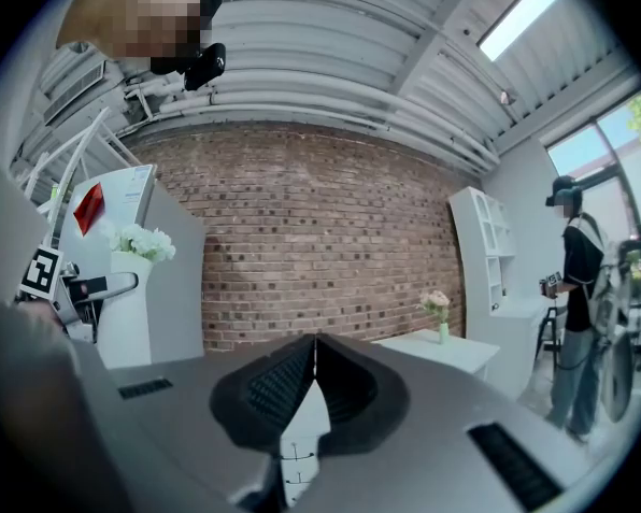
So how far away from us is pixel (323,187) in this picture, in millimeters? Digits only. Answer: 1135
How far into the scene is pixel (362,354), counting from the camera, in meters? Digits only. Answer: 0.078
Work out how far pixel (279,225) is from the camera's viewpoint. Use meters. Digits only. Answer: 1.016
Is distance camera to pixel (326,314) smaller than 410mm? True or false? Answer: false
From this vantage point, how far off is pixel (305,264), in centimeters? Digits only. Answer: 101.6
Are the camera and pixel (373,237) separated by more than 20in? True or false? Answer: true
